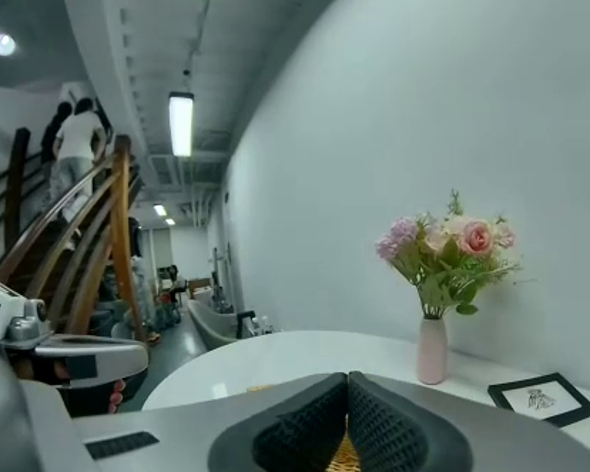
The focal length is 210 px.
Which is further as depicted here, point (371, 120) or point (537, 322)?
point (371, 120)

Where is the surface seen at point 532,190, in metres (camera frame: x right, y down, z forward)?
(0.408, -0.102, 0.242)

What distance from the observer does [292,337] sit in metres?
0.61

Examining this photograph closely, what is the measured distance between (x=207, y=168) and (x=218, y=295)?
2152mm

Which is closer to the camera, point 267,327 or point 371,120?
point 371,120

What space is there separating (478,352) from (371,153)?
0.62 m

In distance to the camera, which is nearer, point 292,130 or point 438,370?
point 438,370

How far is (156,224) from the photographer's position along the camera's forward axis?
4168 millimetres

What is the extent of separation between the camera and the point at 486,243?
0.660ft

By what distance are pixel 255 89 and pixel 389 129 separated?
1833mm

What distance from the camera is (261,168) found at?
1.66m

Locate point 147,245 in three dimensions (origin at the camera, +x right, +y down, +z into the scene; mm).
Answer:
(-2873, 122, 4011)

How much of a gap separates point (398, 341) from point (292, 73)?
144.0cm

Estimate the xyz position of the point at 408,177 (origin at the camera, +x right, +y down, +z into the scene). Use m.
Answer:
(0.283, -0.159, 0.503)

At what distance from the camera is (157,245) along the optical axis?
4125 mm

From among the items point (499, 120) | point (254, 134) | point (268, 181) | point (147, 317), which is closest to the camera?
point (499, 120)

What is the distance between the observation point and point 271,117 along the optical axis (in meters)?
1.46

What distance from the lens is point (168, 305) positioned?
136.92 inches

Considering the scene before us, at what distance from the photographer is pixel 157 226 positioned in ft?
13.74

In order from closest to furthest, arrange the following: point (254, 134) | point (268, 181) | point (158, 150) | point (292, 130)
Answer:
point (292, 130) < point (268, 181) < point (254, 134) < point (158, 150)

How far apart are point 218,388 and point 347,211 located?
0.64 metres

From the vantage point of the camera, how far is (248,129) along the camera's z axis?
2.06 m

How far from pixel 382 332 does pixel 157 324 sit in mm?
3437
